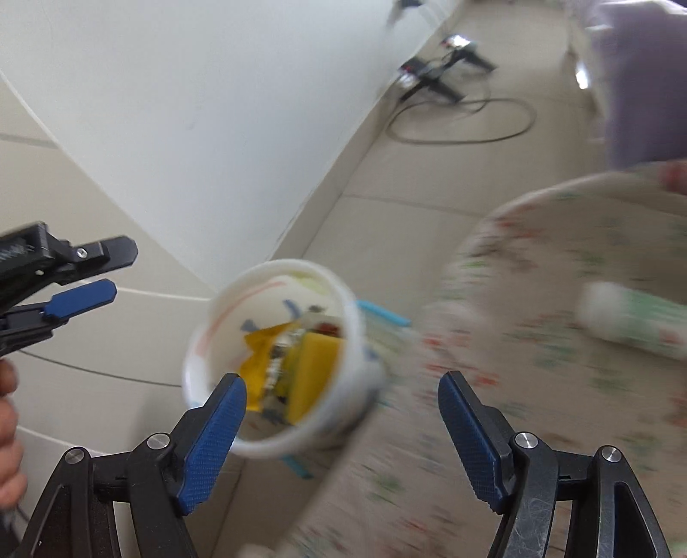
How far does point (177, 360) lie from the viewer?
328mm

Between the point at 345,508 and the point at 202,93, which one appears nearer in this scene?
the point at 345,508

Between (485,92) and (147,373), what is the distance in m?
1.333

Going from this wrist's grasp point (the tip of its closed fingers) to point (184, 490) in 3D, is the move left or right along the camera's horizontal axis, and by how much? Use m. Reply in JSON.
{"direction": "left", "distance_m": 0.041}

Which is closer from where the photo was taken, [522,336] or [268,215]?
[522,336]

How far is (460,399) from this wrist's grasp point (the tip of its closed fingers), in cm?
6.0

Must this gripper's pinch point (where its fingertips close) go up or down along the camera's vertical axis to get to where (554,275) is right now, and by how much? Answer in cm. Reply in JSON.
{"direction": "up", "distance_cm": 4.6}

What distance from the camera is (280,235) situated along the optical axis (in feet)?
1.987

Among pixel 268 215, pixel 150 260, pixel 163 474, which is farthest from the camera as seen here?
pixel 268 215

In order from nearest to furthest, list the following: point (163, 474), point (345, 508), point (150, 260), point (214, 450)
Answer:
point (163, 474) → point (214, 450) → point (345, 508) → point (150, 260)

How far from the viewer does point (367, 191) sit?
0.734 m

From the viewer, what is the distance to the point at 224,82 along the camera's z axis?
0.370m

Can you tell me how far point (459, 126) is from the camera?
0.740 m

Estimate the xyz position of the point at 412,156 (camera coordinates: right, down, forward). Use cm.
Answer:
(20.9, -39.6, 74.3)

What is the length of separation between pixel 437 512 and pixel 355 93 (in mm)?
929

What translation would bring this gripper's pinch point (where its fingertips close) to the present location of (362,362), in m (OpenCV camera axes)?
(0.016, 0.026, 0.096)

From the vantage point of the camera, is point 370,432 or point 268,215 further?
point 268,215

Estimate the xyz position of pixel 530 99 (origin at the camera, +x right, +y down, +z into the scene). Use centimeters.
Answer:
(72.9, -73.4, 69.6)

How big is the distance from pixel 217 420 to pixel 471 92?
124.6 centimetres

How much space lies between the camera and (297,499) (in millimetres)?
423

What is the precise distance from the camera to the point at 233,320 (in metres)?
0.315

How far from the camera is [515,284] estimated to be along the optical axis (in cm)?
17.9

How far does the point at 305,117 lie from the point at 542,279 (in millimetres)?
613

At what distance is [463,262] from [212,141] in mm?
449

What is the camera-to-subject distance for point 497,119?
0.699 metres

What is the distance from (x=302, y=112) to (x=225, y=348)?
0.550 meters

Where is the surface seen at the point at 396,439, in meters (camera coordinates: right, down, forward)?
(0.036, 0.103, 0.163)
